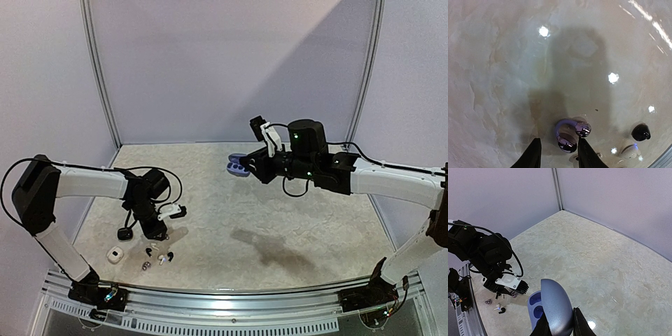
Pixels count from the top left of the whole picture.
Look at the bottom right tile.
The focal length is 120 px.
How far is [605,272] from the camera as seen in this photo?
1.323ft

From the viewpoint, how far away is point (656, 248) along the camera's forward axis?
419 millimetres

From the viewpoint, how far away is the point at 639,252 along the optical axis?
43.3 centimetres

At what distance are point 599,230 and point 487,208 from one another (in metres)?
0.593

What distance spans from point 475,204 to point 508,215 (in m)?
0.206

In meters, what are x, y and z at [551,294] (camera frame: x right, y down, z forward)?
(-0.007, 0.034, 0.088)

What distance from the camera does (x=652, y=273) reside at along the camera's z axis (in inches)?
13.84

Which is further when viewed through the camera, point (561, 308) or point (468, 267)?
point (468, 267)

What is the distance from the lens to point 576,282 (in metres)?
0.397

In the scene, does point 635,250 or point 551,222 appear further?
point 551,222

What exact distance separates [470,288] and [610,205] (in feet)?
2.559

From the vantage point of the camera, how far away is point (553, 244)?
55.3 cm

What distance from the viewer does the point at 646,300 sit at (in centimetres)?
29.2

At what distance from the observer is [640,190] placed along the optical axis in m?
0.350

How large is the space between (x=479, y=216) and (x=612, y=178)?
66.5cm

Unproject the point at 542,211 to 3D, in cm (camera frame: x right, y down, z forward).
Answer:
(-12.3, -26.9, 75.4)
